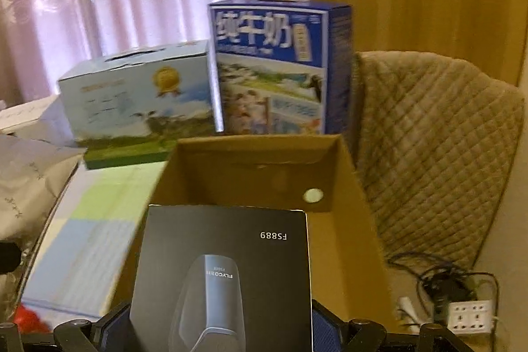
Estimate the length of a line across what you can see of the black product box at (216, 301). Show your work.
Physical size ~ 7.0 cm
Edge pixels: (131, 303), (310, 300)
Size in the image = sqrt((310 - 131)**2 + (303 - 300)**2) = 179 px
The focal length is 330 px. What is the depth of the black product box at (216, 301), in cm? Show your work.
Depth = focal length * physical size / size in the image = 330 * 7.0 / 179 = 12.9 cm
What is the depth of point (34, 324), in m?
0.351
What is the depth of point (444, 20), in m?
0.439
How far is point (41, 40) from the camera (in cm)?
133.0
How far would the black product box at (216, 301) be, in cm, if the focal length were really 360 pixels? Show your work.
Depth = focal length * physical size / size in the image = 360 * 7.0 / 179 = 14.1 cm
